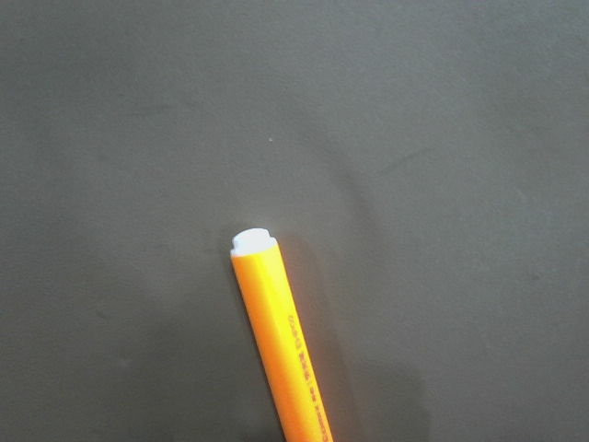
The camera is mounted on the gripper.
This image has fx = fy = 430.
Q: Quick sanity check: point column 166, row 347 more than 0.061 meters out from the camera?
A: Yes
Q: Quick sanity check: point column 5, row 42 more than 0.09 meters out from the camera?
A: Yes
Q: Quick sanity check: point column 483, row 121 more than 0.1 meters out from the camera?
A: Yes
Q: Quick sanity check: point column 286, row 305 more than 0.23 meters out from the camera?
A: No
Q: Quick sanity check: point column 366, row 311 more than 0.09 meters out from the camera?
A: Yes
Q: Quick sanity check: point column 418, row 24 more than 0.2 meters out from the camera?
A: No
